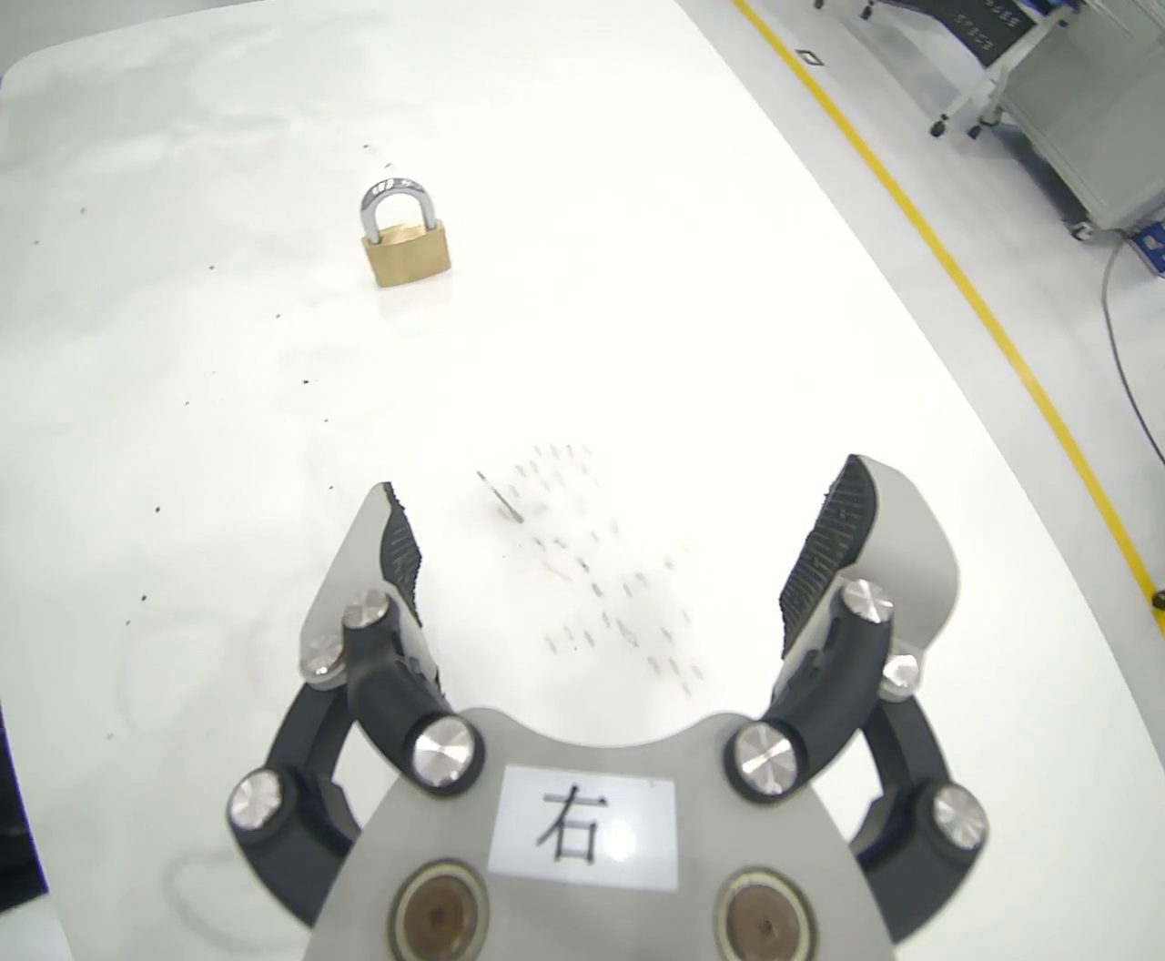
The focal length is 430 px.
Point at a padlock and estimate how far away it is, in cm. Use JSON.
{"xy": [402, 251], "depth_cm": 24.0}
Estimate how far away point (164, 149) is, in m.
0.259
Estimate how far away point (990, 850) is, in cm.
21.2
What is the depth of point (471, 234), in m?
0.279
